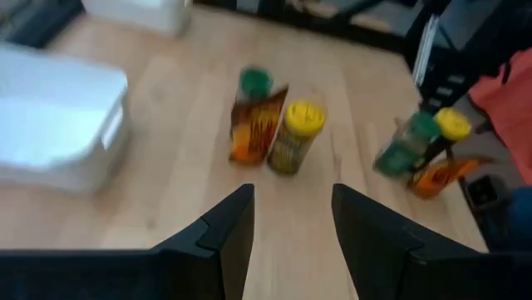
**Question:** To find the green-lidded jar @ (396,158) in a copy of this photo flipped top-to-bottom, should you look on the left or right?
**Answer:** right

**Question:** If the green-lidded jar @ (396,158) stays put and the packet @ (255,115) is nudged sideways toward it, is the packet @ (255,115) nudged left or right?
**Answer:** right

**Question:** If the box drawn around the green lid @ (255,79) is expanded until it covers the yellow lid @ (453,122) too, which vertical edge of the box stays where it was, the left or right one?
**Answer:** left

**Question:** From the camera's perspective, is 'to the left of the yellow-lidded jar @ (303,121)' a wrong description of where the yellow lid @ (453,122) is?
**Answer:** yes

